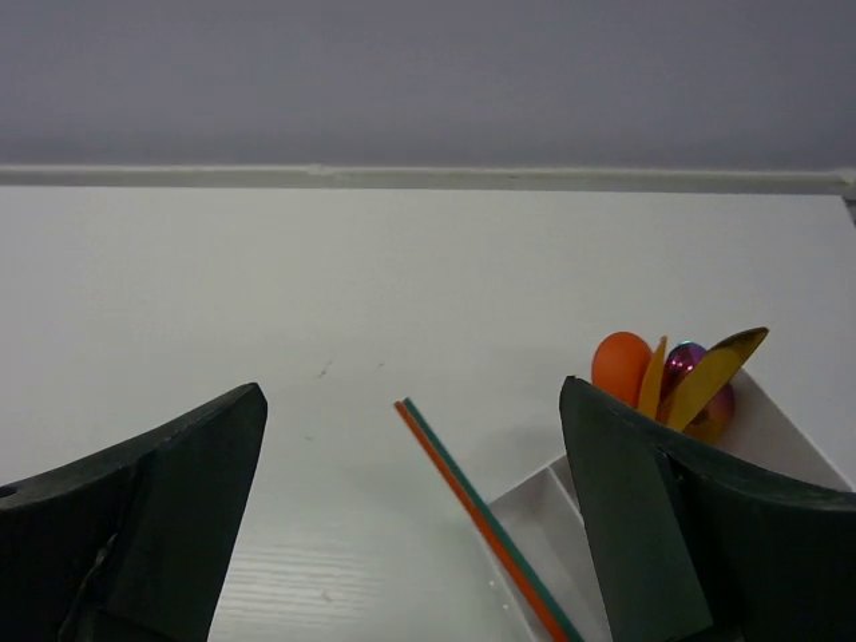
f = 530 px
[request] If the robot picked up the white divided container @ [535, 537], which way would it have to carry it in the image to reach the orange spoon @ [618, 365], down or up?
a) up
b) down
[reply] a
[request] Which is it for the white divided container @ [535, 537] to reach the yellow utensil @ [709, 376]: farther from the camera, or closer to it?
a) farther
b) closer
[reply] b
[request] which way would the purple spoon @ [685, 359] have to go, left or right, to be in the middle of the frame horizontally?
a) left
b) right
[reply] a
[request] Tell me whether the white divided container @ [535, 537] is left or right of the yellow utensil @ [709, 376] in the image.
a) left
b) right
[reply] a
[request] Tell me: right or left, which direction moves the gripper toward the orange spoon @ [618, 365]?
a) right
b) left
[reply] a
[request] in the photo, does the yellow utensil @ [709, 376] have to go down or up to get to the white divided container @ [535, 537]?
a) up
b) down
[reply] b
